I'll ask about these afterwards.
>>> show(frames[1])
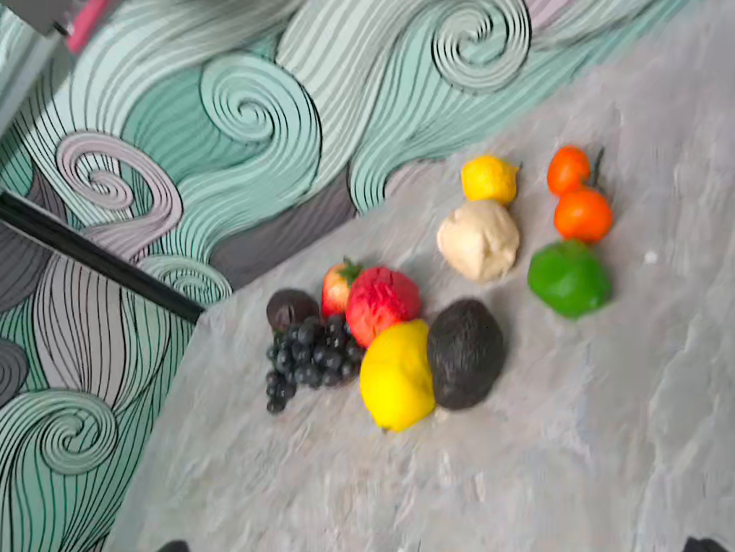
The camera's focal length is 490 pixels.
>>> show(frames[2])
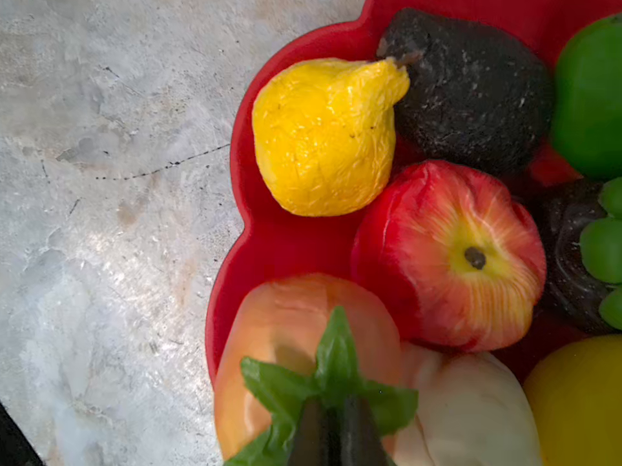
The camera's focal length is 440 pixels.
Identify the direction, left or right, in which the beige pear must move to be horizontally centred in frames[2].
left
